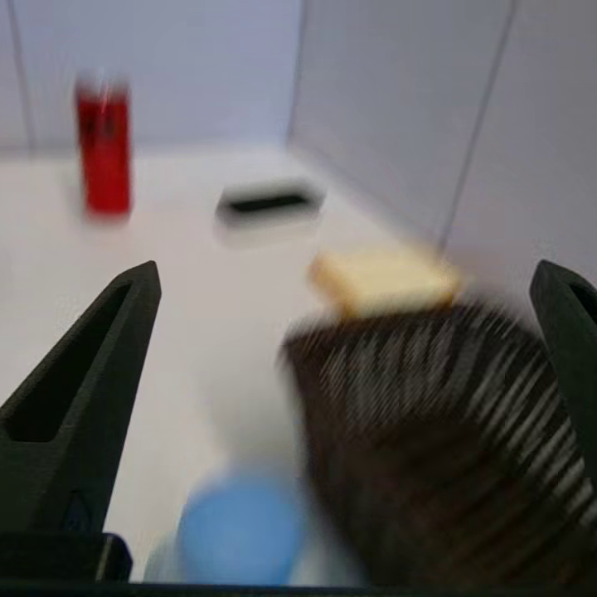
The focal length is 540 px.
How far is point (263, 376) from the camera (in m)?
0.455
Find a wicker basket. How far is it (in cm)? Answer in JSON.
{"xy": [453, 486], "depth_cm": 36.5}
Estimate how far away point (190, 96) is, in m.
0.815
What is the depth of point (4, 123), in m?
0.729
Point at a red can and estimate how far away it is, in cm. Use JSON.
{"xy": [103, 98], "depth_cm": 58.5}
